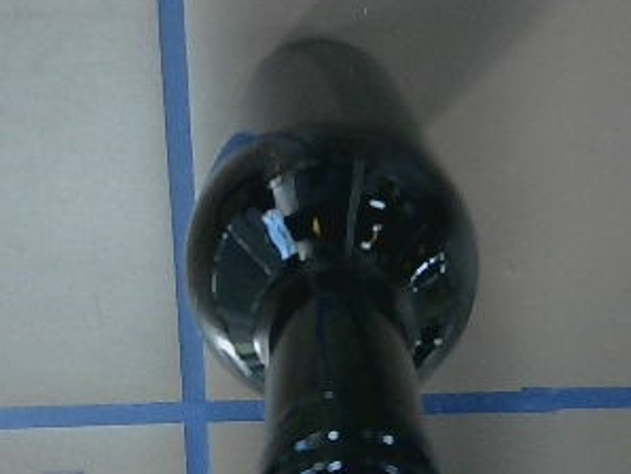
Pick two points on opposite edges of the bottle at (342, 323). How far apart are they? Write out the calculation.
Real size ≈ 6.4 cm
Edges: (221, 357), (474, 288)
Size in the image = √((474 − 221)² + (357 − 288)²) = 262 px
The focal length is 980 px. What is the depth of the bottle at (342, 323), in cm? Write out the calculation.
Depth = focal length × real size / size in the image = 980 × 6.4 / 262 = 23.9 cm
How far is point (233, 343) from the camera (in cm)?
22.9
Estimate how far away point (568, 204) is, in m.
0.393
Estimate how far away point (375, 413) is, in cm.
15.7
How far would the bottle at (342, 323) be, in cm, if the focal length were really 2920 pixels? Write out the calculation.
Depth = focal length × real size / size in the image = 2920 × 6.4 / 262 = 71.3 cm
